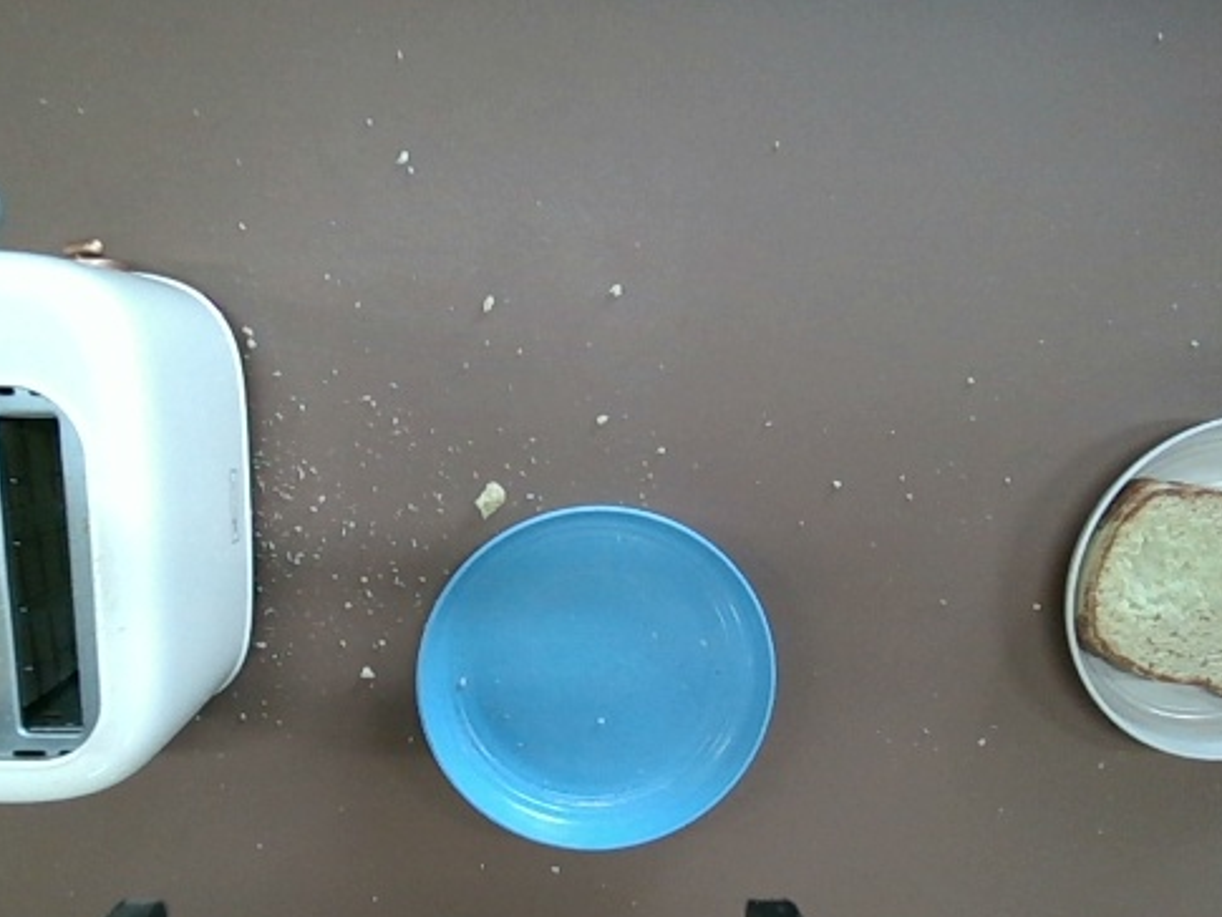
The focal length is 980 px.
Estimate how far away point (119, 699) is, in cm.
38.8
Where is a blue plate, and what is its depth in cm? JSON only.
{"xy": [595, 656], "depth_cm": 55.4}
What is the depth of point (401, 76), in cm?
49.9
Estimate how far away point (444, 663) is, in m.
0.54
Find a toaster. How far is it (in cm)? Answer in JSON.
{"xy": [79, 379], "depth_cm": 36.5}
